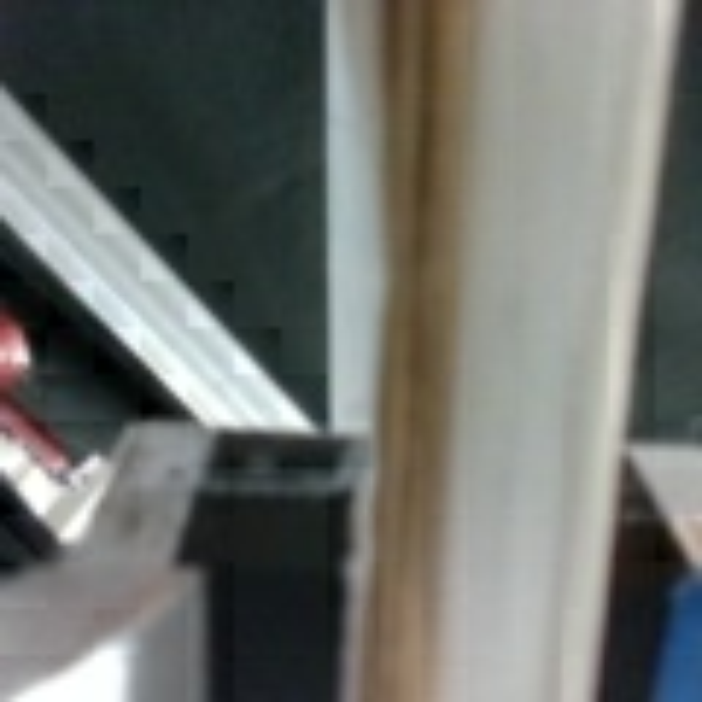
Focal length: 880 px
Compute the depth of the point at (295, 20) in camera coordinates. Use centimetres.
about 63.3 cm
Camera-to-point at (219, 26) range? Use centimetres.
about 65.8 cm
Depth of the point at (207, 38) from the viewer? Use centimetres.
about 66.7 cm
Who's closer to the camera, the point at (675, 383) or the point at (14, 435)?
the point at (675, 383)
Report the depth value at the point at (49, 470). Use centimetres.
about 191.2 cm
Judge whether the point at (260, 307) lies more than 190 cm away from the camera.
no
